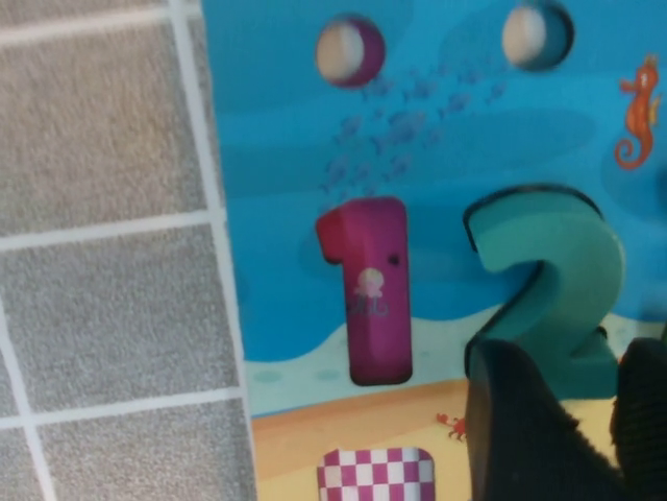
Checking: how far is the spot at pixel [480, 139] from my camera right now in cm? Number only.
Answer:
11.6
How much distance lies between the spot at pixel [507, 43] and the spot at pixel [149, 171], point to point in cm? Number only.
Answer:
7.1
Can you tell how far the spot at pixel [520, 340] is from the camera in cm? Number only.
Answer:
12.2
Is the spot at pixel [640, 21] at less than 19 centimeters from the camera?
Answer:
yep
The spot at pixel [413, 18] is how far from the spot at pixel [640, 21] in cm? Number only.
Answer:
3.9
